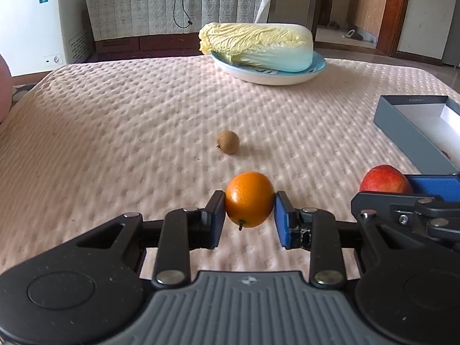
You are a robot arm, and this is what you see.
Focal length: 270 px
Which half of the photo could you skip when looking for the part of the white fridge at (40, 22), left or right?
Right
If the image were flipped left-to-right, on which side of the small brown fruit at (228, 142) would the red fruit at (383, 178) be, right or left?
Left
